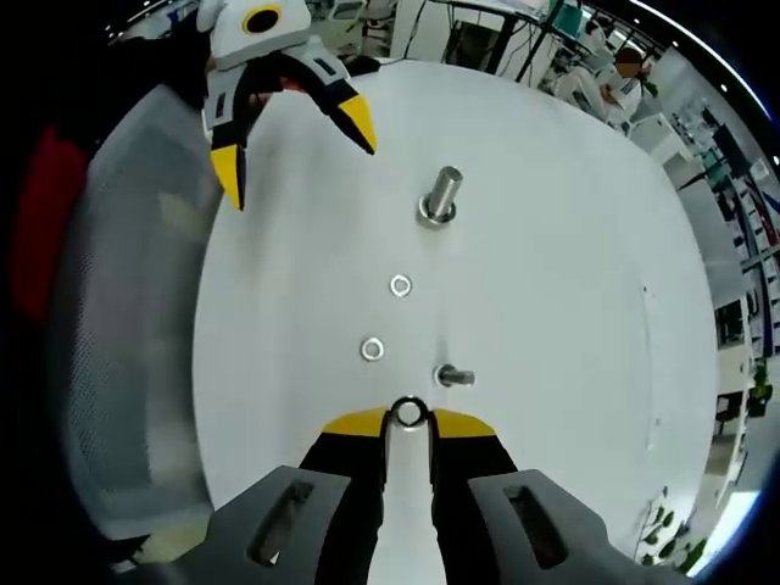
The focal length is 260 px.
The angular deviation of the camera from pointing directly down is 17°.
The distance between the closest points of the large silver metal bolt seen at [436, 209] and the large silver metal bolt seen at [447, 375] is 12.1 cm.
